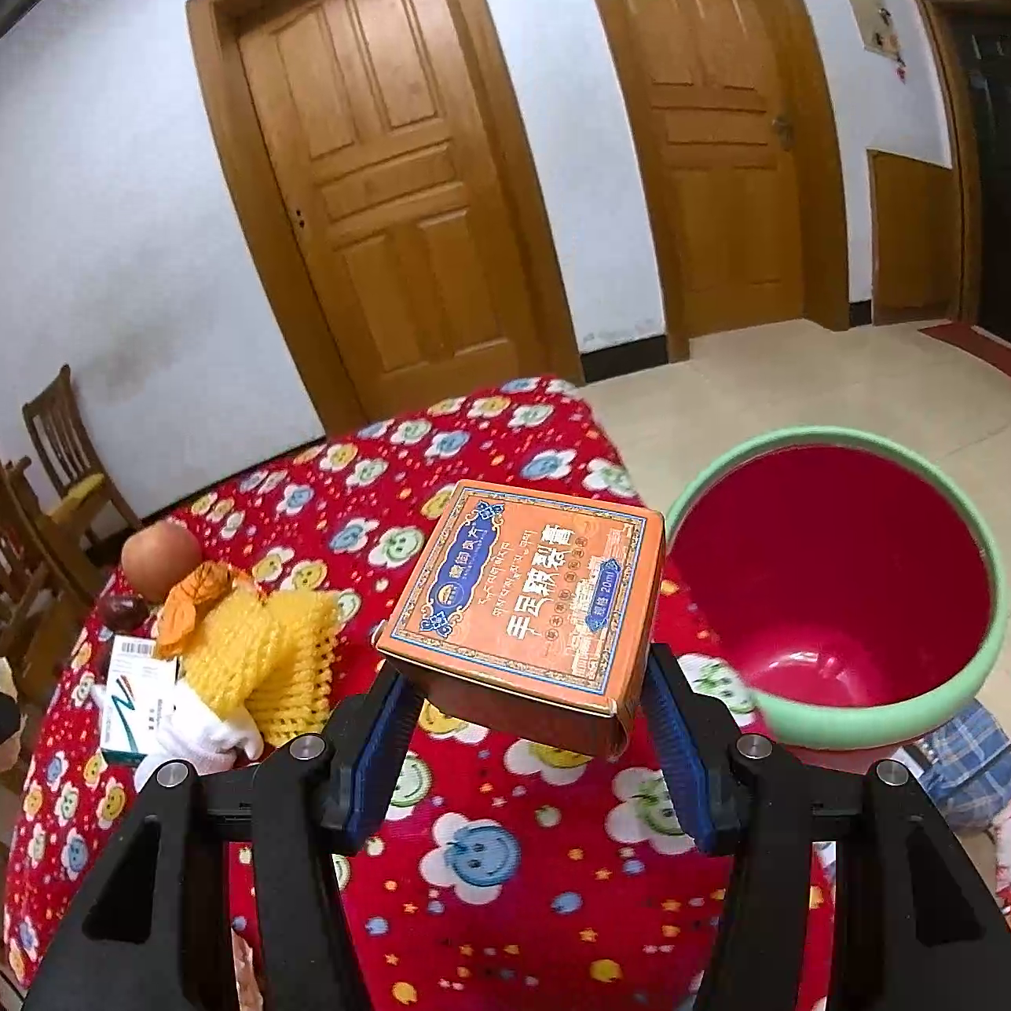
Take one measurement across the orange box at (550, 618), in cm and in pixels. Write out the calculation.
Actual span ≈ 4.7 cm
Opposite edges: (404, 591), (647, 637)
Span in the image = √((647 - 404)² + (637 - 591)²) = 247 px
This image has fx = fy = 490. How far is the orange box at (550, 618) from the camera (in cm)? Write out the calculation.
Distance = focal length × actual span / span in the image = 490 × 4.7 / 247 = 9.3 cm
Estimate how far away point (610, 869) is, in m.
0.138
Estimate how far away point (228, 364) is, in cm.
141.3
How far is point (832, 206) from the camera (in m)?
1.445
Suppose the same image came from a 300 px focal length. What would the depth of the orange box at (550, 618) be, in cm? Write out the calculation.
Distance = focal length × actual span / span in the image = 300 × 4.7 / 247 = 5.7 cm
